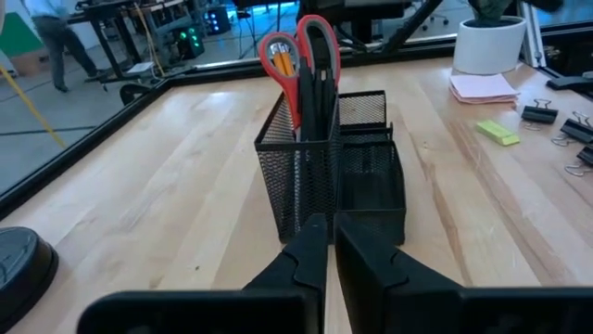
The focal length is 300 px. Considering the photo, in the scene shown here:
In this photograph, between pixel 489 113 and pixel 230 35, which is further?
pixel 230 35

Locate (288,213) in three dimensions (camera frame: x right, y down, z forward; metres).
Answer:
(-0.008, 0.034, 0.235)

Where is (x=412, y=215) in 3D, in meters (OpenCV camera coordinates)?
(0.101, 0.040, 0.265)

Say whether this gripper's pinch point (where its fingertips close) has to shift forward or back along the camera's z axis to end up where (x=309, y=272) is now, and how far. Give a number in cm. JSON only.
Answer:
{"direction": "back", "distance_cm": 4.6}

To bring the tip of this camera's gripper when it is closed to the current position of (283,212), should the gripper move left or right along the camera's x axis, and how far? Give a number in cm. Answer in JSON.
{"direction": "left", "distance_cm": 2.3}

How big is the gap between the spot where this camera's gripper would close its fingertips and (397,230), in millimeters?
142

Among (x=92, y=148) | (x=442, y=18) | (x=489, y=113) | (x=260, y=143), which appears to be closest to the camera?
(x=260, y=143)

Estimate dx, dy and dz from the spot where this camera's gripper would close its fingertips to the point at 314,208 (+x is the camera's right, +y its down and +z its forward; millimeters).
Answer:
(2, 9, 117)

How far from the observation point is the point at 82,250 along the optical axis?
29.1 centimetres

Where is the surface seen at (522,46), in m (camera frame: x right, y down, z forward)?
(0.386, -0.214, 0.514)

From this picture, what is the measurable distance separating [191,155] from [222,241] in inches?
7.40

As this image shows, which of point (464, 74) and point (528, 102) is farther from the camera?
point (464, 74)

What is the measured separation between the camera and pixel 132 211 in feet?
1.087

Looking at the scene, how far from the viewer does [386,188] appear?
285 millimetres

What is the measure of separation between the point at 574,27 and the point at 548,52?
0.060 metres

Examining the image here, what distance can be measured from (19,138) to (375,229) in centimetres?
383.6

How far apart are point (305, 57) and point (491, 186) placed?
0.208m

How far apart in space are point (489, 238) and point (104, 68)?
4928mm

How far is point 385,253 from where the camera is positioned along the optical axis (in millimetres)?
72

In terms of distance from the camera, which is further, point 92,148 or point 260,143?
point 92,148

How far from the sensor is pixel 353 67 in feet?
2.055

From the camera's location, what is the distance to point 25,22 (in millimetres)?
4811

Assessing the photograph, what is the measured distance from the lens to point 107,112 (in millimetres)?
3117

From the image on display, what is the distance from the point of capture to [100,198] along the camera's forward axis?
1.196 ft

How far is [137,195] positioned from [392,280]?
0.363 m

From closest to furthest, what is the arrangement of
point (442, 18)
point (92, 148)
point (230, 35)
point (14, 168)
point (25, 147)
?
point (92, 148) → point (14, 168) → point (25, 147) → point (442, 18) → point (230, 35)

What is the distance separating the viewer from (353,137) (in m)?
0.369
